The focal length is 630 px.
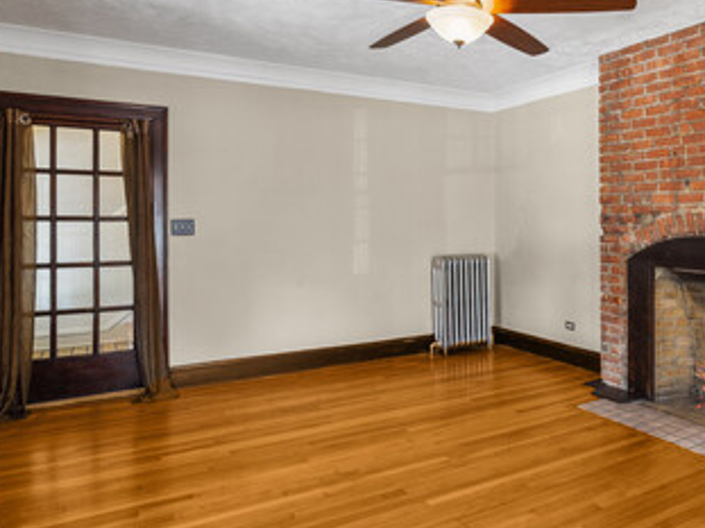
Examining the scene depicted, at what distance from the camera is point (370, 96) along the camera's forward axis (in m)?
5.72

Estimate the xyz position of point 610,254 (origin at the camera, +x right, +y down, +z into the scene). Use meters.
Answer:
(1.91, -0.06, 4.36)

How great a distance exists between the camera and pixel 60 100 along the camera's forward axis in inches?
196

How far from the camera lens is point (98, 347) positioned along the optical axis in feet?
17.4

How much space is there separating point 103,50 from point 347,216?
2.21 metres

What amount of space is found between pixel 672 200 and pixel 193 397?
3.68m

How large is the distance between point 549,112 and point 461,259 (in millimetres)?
1590

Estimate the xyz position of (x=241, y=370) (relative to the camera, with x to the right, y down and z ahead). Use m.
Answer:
(-0.80, 0.82, 5.51)

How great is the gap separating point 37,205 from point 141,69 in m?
1.20

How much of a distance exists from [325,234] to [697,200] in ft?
10.4

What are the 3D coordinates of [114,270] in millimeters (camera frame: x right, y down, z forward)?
(-1677, 10, 5310)

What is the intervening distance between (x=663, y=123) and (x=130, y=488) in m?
3.67

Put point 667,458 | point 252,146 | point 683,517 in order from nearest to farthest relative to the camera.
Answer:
1. point 683,517
2. point 667,458
3. point 252,146

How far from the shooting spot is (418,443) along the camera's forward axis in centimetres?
377

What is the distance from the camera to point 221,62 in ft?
17.1

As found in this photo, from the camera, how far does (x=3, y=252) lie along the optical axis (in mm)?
4907

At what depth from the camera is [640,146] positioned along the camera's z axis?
4009mm

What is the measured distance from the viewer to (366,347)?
19.3 ft

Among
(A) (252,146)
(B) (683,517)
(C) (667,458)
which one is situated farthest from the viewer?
(A) (252,146)

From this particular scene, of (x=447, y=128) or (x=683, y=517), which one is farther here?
(x=447, y=128)

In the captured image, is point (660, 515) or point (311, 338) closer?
point (660, 515)

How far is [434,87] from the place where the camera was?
5.79 meters
